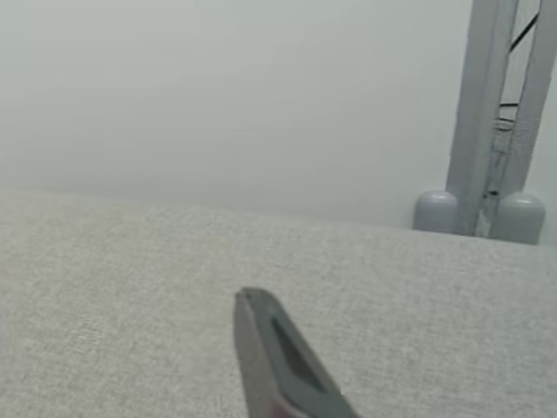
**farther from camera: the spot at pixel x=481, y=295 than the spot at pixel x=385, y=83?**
No

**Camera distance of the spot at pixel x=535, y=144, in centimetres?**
Around 61.0 centimetres

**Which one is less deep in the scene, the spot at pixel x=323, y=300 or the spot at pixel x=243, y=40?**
The spot at pixel x=323, y=300

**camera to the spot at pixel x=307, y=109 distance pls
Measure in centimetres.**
Around 62.6 centimetres

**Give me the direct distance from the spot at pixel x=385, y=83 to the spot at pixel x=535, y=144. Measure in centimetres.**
Around 13.6 centimetres

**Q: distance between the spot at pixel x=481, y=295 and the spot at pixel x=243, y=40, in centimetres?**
Around 35.8 centimetres

